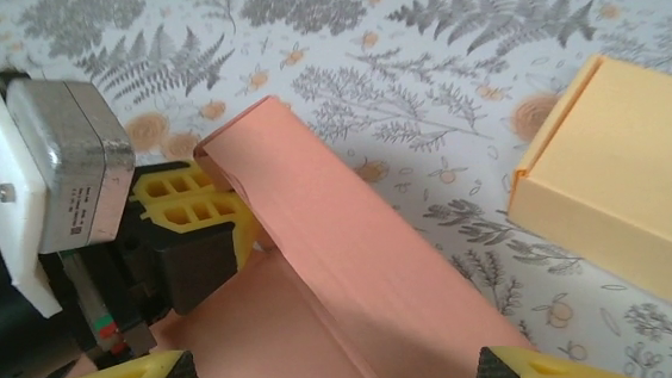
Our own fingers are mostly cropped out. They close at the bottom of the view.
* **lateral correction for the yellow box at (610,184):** right
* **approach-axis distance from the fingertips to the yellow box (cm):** 13.0
